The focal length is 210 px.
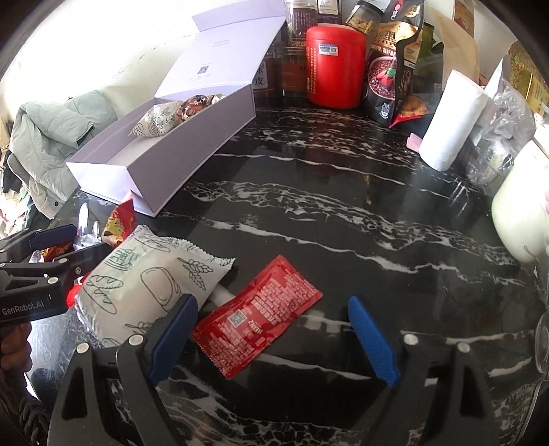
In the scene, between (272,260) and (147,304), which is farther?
(272,260)

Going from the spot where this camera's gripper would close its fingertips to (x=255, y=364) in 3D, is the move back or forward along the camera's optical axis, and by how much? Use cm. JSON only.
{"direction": "back", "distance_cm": 2.6}

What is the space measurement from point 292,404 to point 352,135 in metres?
0.292

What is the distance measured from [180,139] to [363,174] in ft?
0.604

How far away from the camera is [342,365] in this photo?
99 millimetres

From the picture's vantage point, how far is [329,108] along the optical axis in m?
0.306

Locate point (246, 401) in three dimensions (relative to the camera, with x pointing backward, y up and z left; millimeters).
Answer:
(-90, -91, 14)

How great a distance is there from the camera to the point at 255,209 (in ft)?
0.567

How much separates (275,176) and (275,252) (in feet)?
0.276

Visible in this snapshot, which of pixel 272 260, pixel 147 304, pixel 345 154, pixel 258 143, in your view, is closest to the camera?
pixel 147 304

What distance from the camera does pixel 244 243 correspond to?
15.3 cm

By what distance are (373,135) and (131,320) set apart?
0.325 m

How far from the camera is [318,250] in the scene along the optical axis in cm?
14.5

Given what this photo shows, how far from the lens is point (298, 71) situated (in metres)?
0.301

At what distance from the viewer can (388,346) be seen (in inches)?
2.60

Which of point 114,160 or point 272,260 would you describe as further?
point 114,160

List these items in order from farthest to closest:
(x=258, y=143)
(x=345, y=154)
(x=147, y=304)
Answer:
(x=258, y=143), (x=345, y=154), (x=147, y=304)

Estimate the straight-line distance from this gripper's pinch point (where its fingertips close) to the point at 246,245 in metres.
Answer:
0.043

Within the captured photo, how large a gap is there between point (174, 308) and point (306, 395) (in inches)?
3.32

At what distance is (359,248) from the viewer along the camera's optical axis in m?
0.143

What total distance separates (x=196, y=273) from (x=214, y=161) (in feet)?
0.493

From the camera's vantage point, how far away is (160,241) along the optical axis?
12.5cm

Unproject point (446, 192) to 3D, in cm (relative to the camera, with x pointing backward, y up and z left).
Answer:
(-17.4, 5.1, -19.7)

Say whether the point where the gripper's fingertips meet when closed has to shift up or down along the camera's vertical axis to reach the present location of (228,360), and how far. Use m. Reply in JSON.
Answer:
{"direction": "down", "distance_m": 0.033}

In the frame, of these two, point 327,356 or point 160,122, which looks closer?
point 327,356

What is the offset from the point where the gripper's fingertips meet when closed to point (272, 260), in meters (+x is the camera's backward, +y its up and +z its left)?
(-0.014, 0.021, 0.001)

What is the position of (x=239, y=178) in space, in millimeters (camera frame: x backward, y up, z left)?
(-199, 58, 32)
